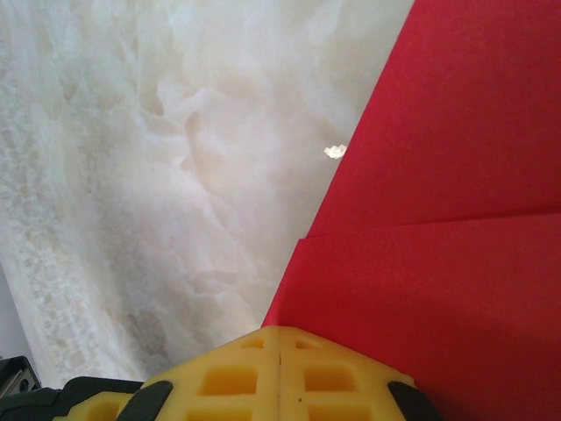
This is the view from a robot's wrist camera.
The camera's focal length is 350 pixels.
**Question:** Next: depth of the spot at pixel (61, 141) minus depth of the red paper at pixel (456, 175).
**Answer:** 124 mm

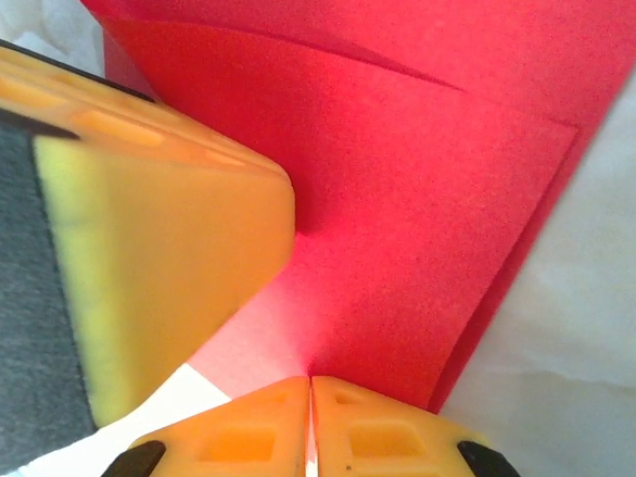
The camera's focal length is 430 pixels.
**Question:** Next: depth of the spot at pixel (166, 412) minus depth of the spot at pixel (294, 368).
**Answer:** 43 mm

